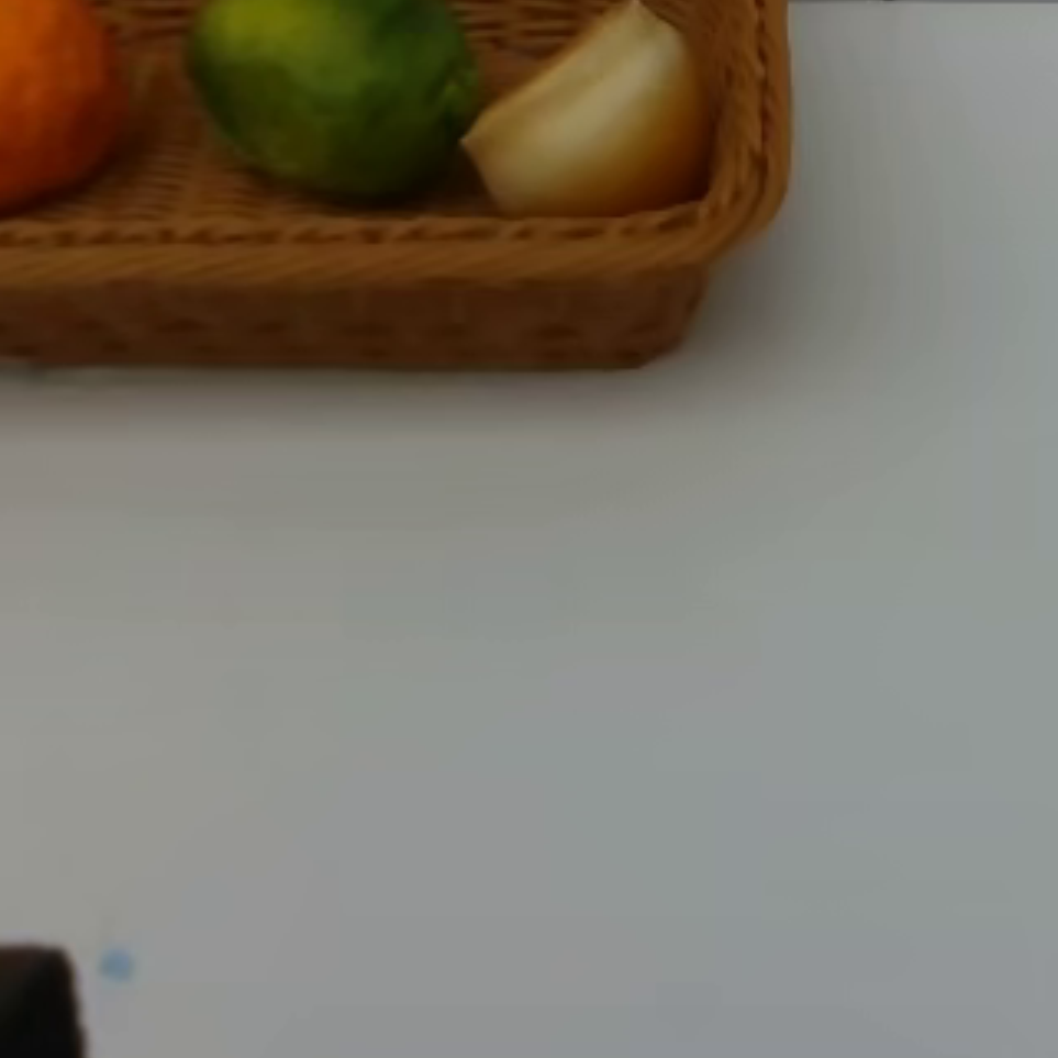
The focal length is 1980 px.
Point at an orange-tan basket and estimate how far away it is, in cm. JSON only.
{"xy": [179, 262], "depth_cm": 48.3}
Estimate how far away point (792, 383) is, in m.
0.548
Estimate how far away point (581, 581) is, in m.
0.496
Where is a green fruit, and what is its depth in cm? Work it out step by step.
Pixel: (334, 70)
Opposite edges: (197, 28), (472, 120)
Span in the image = √((472 - 197)² + (120 - 28)²) = 290 px
Actual span ≈ 7.7 cm
Distance from the camera = focal length · actual span / span in the image = 1980 · 7.7 / 290 = 52.6 cm
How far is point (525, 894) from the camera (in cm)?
43.0
